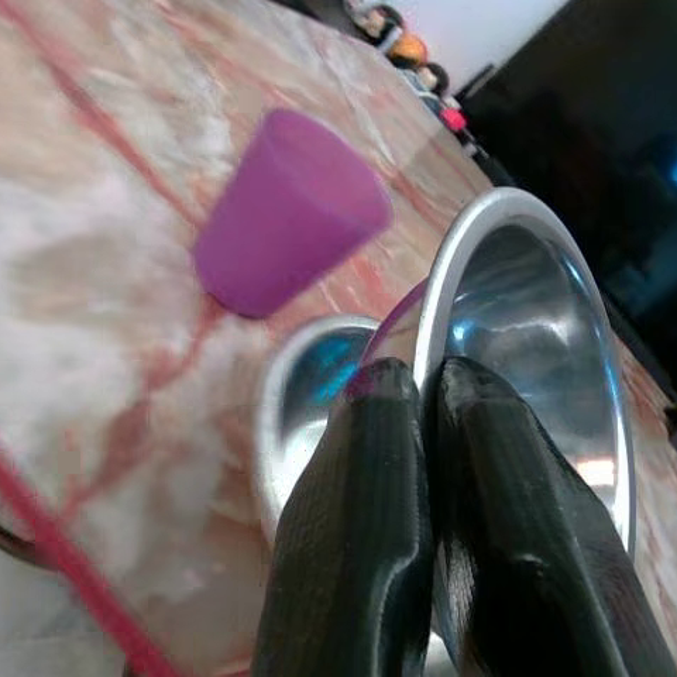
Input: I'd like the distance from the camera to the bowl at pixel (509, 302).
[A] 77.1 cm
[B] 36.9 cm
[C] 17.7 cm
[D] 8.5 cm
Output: [C] 17.7 cm
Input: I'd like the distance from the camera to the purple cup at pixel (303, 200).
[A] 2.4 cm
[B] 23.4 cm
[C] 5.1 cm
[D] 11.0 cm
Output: [B] 23.4 cm
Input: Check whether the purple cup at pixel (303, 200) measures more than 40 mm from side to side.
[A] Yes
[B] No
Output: [A] Yes
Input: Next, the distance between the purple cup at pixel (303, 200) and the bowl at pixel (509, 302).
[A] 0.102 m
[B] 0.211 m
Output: [A] 0.102 m
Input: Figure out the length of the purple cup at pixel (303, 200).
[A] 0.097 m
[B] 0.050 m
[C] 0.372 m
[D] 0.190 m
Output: [A] 0.097 m
